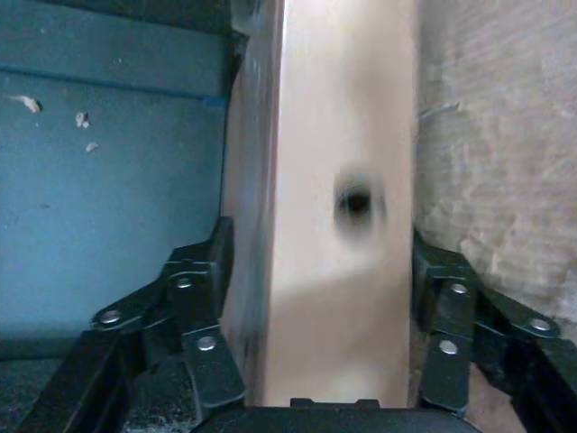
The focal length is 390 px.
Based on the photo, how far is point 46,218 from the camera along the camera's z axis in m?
0.257

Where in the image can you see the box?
[340,198]

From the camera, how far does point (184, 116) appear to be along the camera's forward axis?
277mm

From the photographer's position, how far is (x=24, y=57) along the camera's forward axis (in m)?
0.235

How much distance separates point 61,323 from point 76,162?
108mm

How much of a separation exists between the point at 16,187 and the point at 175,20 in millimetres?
147

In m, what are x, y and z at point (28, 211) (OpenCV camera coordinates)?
(-0.168, -0.003, 0.253)

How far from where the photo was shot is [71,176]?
0.259 metres

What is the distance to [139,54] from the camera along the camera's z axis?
0.256 meters

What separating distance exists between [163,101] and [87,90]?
48mm

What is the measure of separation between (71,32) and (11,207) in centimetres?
11.7

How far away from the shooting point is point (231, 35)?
0.891ft

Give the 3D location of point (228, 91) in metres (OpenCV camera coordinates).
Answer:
(-0.042, -0.088, 0.277)

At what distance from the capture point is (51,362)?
0.264 m

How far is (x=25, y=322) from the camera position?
0.845ft
